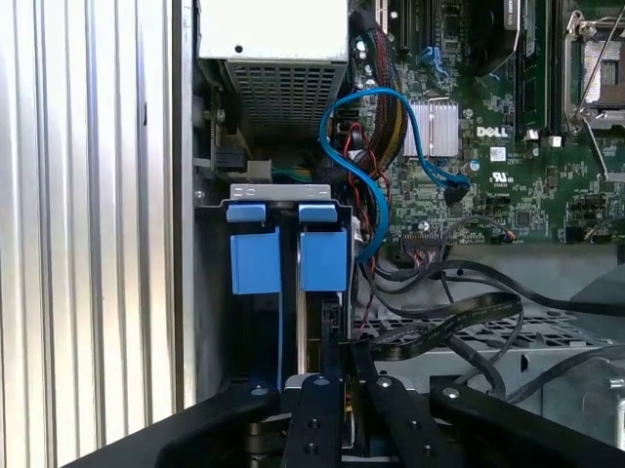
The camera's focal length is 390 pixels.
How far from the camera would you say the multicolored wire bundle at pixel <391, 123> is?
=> The multicolored wire bundle at pixel <391, 123> sits about 0.242 m away.
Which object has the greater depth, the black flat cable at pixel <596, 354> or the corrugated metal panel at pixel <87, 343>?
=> The corrugated metal panel is deeper.
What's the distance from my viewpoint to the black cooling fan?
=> Depth: 0.252 m.
